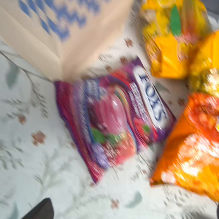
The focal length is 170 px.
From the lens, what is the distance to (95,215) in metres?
0.21

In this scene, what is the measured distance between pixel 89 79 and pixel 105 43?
3.24 inches

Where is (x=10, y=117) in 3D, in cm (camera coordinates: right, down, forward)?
(-12.6, 1.0, 23.6)

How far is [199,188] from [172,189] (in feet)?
0.13

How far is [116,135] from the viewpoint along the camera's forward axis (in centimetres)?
22.0

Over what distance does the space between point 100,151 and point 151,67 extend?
176 millimetres

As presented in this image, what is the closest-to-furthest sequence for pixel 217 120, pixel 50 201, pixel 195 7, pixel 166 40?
pixel 50 201 < pixel 217 120 < pixel 166 40 < pixel 195 7

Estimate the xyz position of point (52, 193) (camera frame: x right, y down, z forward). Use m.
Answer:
(-0.068, 0.097, 0.215)

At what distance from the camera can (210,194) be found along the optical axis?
0.21 meters

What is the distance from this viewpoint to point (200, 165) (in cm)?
20.8

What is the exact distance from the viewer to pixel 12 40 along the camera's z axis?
243 millimetres

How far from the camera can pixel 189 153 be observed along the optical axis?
0.682 feet

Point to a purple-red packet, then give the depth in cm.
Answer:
(115, 120), 22.0 cm

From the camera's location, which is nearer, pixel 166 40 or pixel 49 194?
pixel 49 194

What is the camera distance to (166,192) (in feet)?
0.78

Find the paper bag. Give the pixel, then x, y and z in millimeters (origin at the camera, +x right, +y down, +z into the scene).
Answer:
(56, 11), at (-41, -74, 143)

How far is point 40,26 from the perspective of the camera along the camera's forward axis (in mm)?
168

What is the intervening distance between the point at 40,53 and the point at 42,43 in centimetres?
2.0

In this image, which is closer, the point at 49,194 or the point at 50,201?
the point at 50,201
